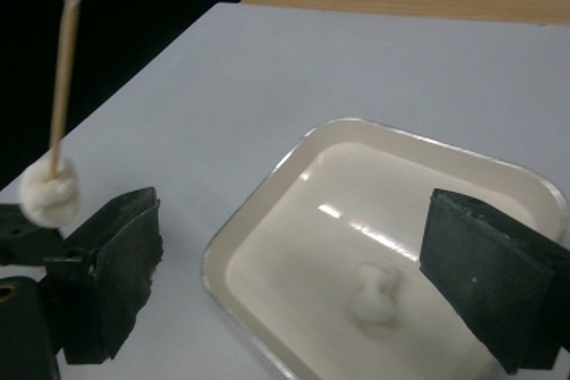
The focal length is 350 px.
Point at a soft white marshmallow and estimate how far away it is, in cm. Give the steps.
Pixel: (49, 197)
Endpoints: (49, 159), (49, 227)
Span in pixels = 227 - 159 = 68 px
Physical span ≈ 2.6 cm
Distance = focal length × physical span / span in pixels = 350 × 2.6 / 68 = 13.4 cm
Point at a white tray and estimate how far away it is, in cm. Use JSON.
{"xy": [331, 217], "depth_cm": 21.7}
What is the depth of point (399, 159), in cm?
22.2
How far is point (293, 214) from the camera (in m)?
0.23
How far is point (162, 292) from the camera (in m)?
0.24
